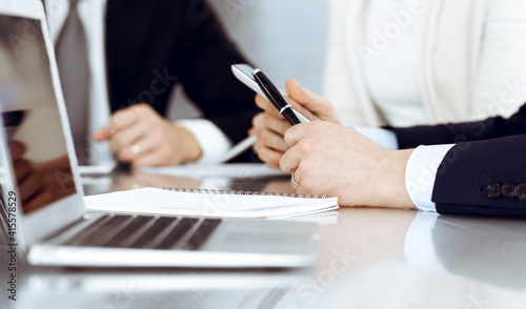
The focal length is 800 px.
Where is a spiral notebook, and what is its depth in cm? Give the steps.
Pixel: (208, 203)
Opposite edges: (84, 201), (337, 205)
Size in pixels = √((337 - 84)² + (205 - 201)²) = 253 px
Actual size ≈ 23.4 cm
Distance from the camera = focal length · actual size / size in pixels = 800 · 23.4 / 253 = 74.0 cm
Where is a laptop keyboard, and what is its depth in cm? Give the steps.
Pixel: (145, 232)
Opposite edges: (64, 243), (215, 229)
Size in pixels = √((215 - 64)² + (243 - 229)²) = 152 px
Actual size ≈ 11.4 cm
Distance from the camera = focal length · actual size / size in pixels = 800 · 11.4 / 152 = 60.0 cm
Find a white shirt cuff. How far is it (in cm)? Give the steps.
Pixel: (424, 174)
Opposite edges: (417, 206), (430, 146)
Size in pixels = √((430 - 417)² + (206 - 146)²) = 61 px
Actual size ≈ 5.9 cm
Distance from the camera = focal length · actual size / size in pixels = 800 · 5.9 / 61 = 77.4 cm
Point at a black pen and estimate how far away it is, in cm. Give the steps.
Pixel: (275, 97)
Opposite edges: (254, 70), (297, 123)
Size in pixels = √((297 - 254)² + (123 - 70)²) = 68 px
Actual size ≈ 7.2 cm
Distance from the camera = focal length · actual size / size in pixels = 800 · 7.2 / 68 = 84.7 cm
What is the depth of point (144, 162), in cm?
123.6
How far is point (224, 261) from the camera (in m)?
0.564
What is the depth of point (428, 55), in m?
1.247
